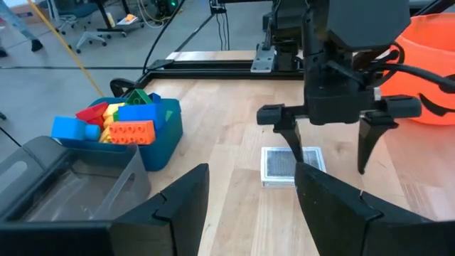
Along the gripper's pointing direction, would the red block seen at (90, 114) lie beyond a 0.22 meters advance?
Yes
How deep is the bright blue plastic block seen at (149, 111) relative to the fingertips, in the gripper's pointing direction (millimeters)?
233 millimeters
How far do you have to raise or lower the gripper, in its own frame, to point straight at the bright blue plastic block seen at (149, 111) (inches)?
Down: 1.4 inches
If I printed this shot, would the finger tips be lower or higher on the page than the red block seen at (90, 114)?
Lower
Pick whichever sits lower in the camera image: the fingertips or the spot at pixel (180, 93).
The fingertips
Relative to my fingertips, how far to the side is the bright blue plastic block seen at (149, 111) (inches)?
Left: 5.1 inches
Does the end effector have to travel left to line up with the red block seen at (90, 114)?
Yes
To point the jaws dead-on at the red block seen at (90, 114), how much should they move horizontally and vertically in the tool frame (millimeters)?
Left: 251 millimeters, down: 54 millimeters
